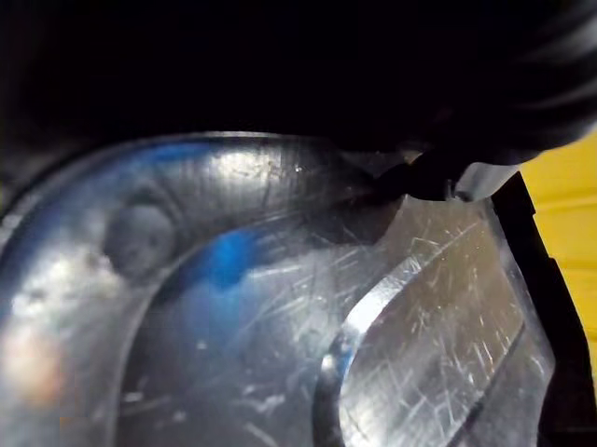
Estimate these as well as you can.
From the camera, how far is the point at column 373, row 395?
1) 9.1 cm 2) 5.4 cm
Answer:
1)
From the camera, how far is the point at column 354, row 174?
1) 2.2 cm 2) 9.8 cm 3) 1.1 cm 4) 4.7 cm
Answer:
2)
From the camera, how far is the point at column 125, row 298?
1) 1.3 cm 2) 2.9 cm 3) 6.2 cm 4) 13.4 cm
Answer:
3)
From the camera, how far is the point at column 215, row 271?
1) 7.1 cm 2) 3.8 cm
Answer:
1)
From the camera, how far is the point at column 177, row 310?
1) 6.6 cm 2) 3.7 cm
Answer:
1)
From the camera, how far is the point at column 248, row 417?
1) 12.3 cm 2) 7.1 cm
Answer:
2)
